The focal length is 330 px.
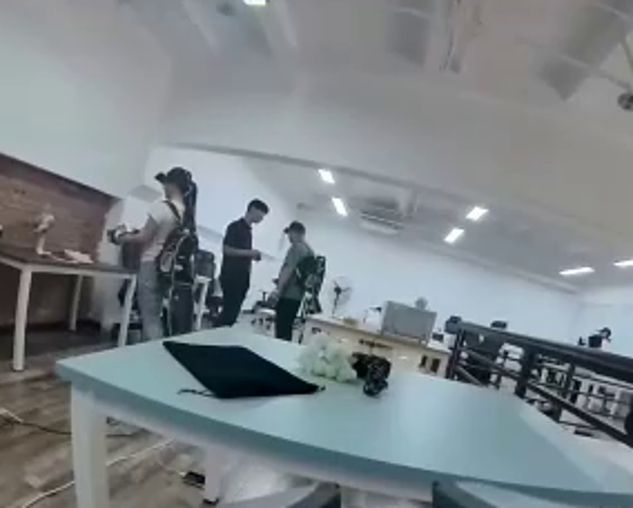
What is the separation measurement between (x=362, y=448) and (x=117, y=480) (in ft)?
4.329

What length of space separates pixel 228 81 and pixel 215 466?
3.635 metres

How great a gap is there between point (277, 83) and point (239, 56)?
61.4cm

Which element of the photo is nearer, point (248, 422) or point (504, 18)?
point (248, 422)

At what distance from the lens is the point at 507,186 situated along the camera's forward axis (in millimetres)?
2842

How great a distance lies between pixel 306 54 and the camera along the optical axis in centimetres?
344.5

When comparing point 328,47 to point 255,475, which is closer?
point 255,475

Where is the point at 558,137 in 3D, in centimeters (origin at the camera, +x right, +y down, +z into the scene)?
(229.7, -127.4, 279.6)

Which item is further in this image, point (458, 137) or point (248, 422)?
point (458, 137)

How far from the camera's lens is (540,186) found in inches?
109.26

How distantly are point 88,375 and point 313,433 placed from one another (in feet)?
1.327

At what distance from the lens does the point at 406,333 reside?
8.124 feet

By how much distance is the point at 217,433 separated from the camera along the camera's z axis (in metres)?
0.476

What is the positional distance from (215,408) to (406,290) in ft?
17.866

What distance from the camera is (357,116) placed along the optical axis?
127.33 inches

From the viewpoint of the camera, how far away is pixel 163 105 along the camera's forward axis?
368.9 centimetres

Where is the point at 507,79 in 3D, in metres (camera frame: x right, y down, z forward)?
(1.809, -1.858, 2.968)

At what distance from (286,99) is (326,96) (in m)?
0.403

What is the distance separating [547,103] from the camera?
2.856m

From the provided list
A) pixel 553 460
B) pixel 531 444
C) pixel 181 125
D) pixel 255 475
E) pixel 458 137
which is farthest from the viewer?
pixel 181 125

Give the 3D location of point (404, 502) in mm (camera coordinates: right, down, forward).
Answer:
(405, 1246, 1356)

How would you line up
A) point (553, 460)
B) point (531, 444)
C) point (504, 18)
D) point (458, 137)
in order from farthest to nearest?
1. point (458, 137)
2. point (504, 18)
3. point (531, 444)
4. point (553, 460)

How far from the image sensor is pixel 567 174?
2733mm
